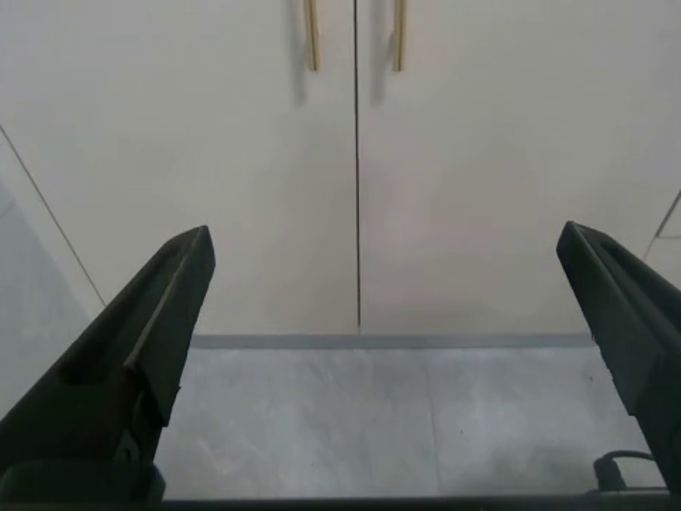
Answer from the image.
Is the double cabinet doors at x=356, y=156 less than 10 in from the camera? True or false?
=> False
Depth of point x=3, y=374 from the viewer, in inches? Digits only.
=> 23.5
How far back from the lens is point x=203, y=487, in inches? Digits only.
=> 28.4
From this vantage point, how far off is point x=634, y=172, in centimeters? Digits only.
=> 54.9
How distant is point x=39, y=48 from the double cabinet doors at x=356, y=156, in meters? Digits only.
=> 0.346
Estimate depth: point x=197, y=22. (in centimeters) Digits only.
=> 45.1
